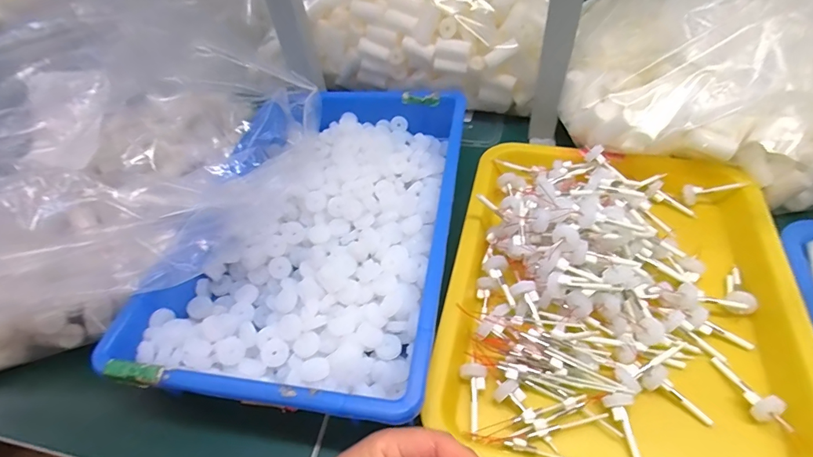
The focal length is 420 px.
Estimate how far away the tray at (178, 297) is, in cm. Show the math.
Edges: (97, 344), (434, 341)
Physical span ≈ 32.4 cm
Span in the image = √((434 − 97)² + (344 − 341)²) = 337 px
Distance = focal length × physical span / span in the image = 420 × 32.4 / 337 = 40.4 cm
